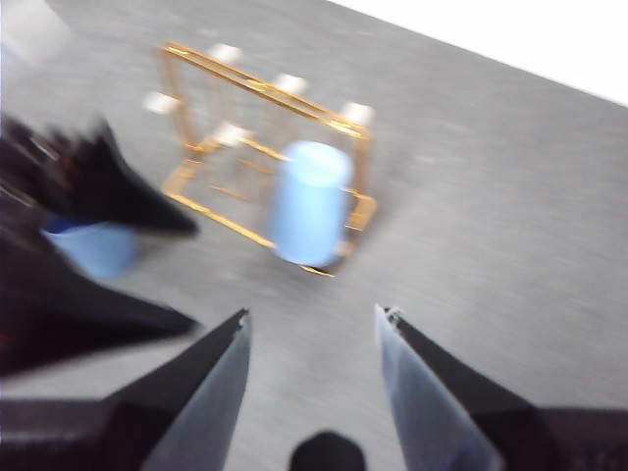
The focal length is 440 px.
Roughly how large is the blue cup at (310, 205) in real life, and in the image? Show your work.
Physical size ~ 12.3 cm
Edge pixels: (302, 263), (319, 143)
Size in the image = sqrt((319 - 302)**2 + (263 - 143)**2) = 121 px
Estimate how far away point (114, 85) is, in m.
0.63
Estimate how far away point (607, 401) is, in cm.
44.5
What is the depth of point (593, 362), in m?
0.47
